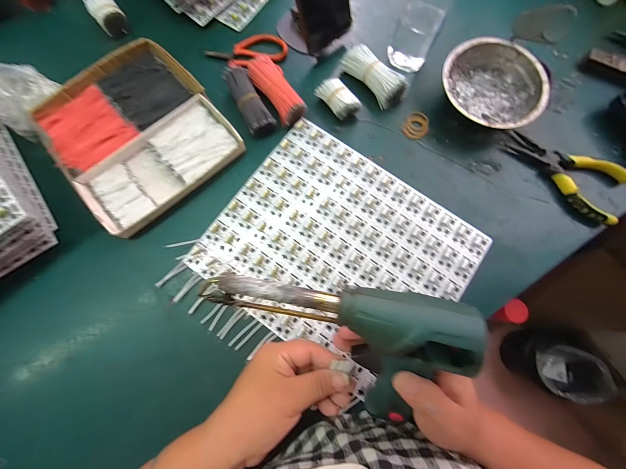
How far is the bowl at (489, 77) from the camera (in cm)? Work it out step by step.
Edge pixels: (442, 83), (550, 83)
Real size ≈ 14.0 cm
Size in pixels = 550 − 442 = 108 px
Focal length ≈ 270 px
Depth = focal length × real size / size in pixels = 270 × 14.0 / 108 = 35.0 cm
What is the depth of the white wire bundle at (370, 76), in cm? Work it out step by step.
Edge pixels: (348, 49), (399, 102)
Real size ≈ 9.8 cm
Size in pixels = √((399 − 348)² + (102 − 49)²) = 74 px
Depth = focal length × real size / size in pixels = 270 × 9.8 / 74 = 35.8 cm
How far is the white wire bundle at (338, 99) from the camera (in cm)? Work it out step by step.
Edge pixels: (322, 82), (354, 115)
Real size ≈ 6.1 cm
Size in pixels = √((354 − 322)² + (115 − 82)²) = 46 px
Depth = focal length × real size / size in pixels = 270 × 6.1 / 46 = 35.8 cm
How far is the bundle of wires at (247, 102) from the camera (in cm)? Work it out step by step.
Edge pixels: (228, 66), (267, 134)
Real size ≈ 10.2 cm
Size in pixels = √((267 − 228)² + (134 − 66)²) = 78 px
Depth = focal length × real size / size in pixels = 270 × 10.2 / 78 = 35.3 cm
